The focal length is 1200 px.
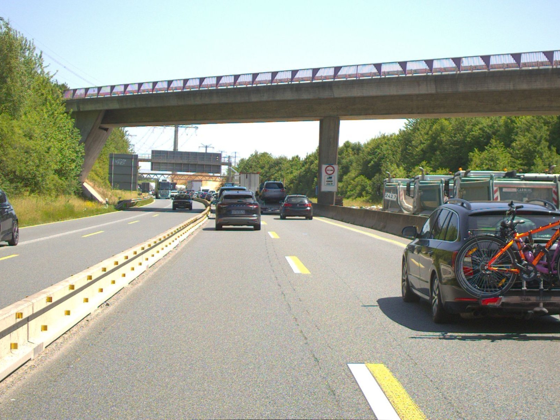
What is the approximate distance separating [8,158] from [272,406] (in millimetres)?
56701

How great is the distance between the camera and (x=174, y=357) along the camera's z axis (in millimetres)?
11055

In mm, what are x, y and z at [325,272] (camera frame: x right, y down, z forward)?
(850, 1168, 22512)

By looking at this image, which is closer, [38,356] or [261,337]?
[38,356]

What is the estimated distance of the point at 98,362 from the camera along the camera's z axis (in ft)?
34.9

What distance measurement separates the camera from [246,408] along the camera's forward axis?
847 centimetres

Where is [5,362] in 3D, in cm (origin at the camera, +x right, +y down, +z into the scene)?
(-218, 121, 952)

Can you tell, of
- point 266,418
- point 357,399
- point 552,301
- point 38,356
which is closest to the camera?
point 266,418

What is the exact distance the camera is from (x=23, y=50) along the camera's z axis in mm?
69669

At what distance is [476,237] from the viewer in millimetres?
12818

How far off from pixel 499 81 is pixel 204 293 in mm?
56579

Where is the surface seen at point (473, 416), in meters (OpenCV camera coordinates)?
(1.33, 1.42, 8.29)

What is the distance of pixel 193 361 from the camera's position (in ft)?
35.1

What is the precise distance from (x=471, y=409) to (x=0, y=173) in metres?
52.1

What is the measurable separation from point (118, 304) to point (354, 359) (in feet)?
18.3

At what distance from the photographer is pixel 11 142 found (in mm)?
63510

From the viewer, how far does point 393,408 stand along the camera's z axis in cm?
850

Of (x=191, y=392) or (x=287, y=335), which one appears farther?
(x=287, y=335)

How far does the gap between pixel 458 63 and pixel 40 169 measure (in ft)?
86.7

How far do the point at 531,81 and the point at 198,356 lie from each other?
6137 cm

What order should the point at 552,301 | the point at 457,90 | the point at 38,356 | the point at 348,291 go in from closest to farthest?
the point at 38,356, the point at 552,301, the point at 348,291, the point at 457,90

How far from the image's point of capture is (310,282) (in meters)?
20.2

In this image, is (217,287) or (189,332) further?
(217,287)
